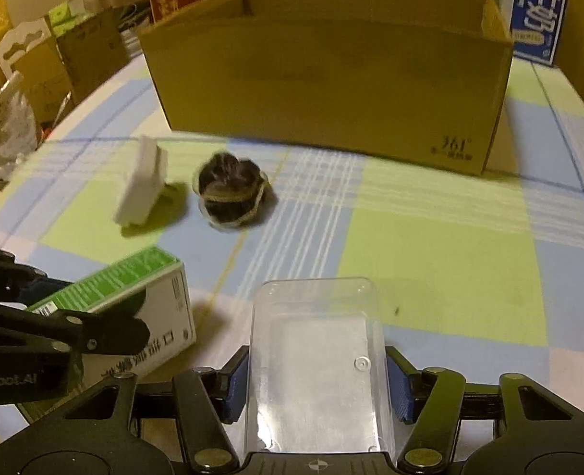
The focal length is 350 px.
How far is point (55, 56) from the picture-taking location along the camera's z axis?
890 millimetres

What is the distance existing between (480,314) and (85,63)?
1370mm

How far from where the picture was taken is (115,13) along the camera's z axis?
117.5cm

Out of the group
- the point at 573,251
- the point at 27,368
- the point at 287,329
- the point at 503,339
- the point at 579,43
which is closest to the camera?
the point at 27,368

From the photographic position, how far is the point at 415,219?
0.262 m

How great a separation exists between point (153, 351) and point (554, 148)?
0.414 m

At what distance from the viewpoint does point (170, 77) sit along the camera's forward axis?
0.328 meters

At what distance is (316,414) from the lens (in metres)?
0.105

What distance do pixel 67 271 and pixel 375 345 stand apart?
271 millimetres

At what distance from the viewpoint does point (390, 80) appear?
25.2 centimetres

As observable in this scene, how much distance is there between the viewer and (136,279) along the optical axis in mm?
167

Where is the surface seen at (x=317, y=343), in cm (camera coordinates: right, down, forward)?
(0.9, 3.7, 12.2)

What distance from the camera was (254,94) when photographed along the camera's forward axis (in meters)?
0.312

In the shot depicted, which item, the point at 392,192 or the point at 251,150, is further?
the point at 251,150

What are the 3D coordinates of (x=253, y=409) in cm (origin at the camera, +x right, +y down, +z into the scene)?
(-1.3, 5.5, 10.7)

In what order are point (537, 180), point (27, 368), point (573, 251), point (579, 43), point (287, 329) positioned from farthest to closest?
point (579, 43) > point (537, 180) > point (573, 251) > point (287, 329) > point (27, 368)

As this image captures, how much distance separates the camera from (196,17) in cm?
35.7

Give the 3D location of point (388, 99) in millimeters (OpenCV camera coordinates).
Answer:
(75, -111, 266)

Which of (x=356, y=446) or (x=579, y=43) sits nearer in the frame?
(x=356, y=446)

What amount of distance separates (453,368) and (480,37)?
0.718ft

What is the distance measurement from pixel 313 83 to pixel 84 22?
1223 mm

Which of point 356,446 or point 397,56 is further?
point 397,56

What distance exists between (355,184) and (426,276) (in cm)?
10.5
